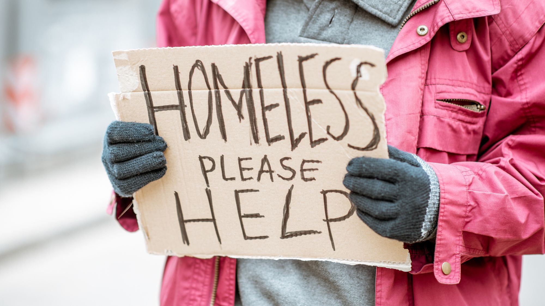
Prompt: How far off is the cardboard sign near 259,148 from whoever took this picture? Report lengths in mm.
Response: 879 mm.

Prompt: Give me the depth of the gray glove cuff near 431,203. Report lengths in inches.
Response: 32.7 in.

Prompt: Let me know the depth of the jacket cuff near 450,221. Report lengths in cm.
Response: 84.2 cm.

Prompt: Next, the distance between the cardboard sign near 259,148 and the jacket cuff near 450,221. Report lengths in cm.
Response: 24.9 cm.

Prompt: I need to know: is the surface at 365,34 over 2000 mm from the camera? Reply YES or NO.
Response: NO.

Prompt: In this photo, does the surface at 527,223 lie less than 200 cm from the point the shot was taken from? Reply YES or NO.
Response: YES.

